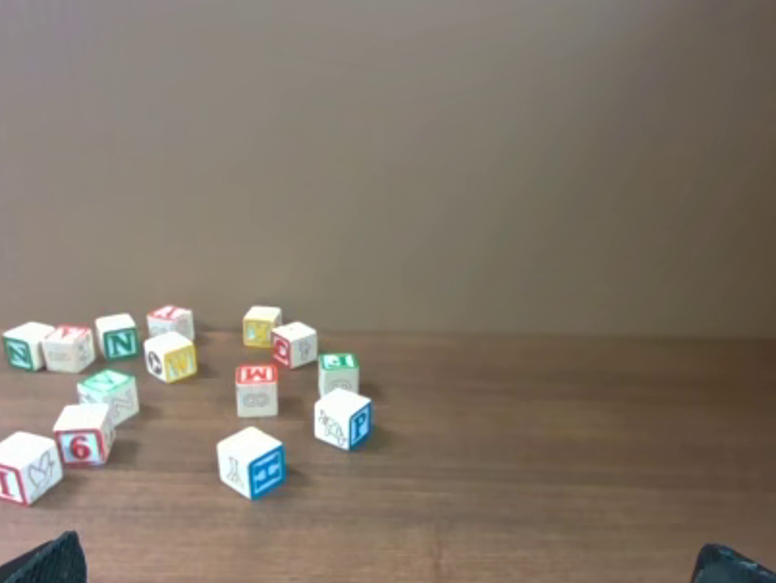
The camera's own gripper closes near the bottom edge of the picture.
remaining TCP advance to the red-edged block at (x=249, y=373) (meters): 0.358
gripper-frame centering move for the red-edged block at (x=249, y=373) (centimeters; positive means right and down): [-10.9, 15.0]
